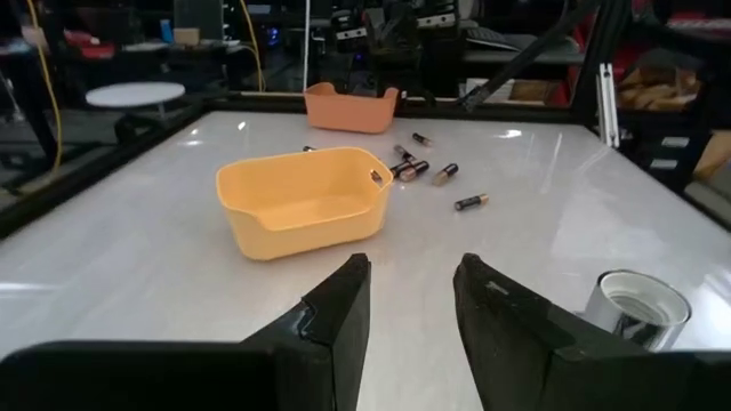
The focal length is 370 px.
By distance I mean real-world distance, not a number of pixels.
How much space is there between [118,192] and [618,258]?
1.780 ft

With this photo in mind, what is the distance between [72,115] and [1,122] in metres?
0.750

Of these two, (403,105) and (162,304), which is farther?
(403,105)

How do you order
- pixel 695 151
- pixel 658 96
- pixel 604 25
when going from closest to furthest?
pixel 604 25, pixel 695 151, pixel 658 96

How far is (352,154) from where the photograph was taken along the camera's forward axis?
1.318 feet

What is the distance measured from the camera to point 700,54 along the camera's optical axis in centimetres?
65.0

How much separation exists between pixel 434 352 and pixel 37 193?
1.477 ft

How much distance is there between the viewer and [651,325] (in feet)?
0.613

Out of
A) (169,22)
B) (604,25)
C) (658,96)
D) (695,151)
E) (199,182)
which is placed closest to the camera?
(199,182)

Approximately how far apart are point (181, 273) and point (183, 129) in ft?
1.335

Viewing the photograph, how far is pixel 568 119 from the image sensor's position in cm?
68.9

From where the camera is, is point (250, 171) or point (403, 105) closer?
point (250, 171)

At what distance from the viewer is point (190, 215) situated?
0.395 meters

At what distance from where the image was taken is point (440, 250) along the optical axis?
1.134 ft

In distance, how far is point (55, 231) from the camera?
0.367m

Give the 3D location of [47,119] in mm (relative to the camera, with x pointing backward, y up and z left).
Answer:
(-2387, 587, 2098)

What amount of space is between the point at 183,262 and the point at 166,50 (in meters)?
2.065

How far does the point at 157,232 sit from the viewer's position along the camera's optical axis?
36.7 cm

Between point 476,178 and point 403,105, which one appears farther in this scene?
point 403,105

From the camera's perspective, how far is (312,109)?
62.1cm

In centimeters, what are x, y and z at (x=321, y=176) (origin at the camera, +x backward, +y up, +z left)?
(-40.7, 3.6, 5.2)

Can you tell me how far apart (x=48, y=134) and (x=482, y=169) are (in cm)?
297.5

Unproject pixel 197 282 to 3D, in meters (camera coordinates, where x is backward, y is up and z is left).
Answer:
(-0.305, -0.061, 0.142)
